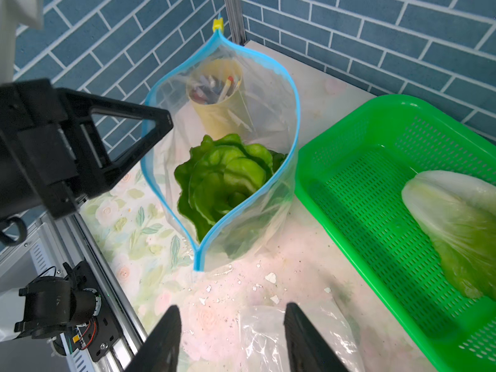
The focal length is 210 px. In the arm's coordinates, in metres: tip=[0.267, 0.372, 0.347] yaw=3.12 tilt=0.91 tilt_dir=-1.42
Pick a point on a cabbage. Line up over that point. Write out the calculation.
Cabbage: pixel (469, 217)
Spot straight below the gripper: (266, 301)
Offset right in the picture ≈ 0.297 m
Offset up in the picture ≈ 0.102 m
Picture right, in the arm's axes = (cos(yaw), sin(yaw)) = (cos(3.12), sin(3.12)) = (-1.000, 0.022)
Picture up, in the arm's axes = (-sin(yaw), cos(yaw)) = (-0.022, -1.000)
Move = offset right · picture right + offset up · picture up = 0.297 · (-1.000, 0.022) + 0.102 · (-0.022, -1.000) = (-0.299, -0.095) m
New position = tip + move = (0.267, 0.372) + (-0.299, -0.095) = (-0.032, 0.277) m
Length of the move = √((-0.299)² + (-0.095)²) = 0.314 m
Already lined up (within 0.02 m)? 0.314 ≥ 0.02, so no
